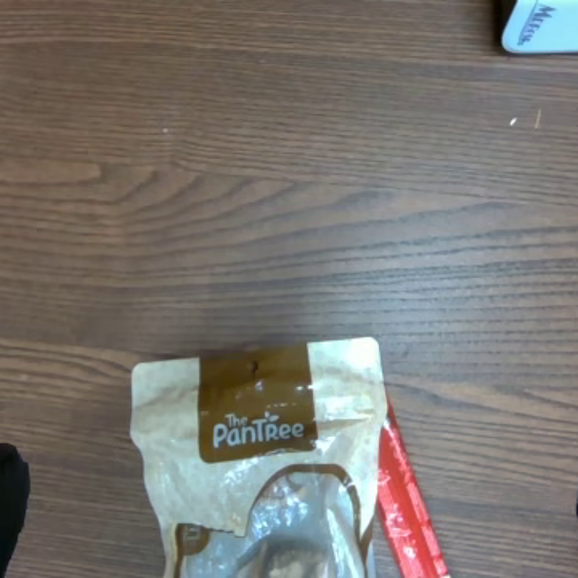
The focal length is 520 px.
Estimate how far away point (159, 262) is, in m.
0.344
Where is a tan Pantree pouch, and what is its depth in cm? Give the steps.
Pixel: (256, 426)
Edge pixels: (143, 458), (376, 458)
Size in the image = 376 - 143 = 233 px
Physical size: about 14.2 cm
Distance from the camera = focal length * physical size / size in the image = 520 * 14.2 / 233 = 31.7 cm
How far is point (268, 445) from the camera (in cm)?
30.2
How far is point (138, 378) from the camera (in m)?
0.329
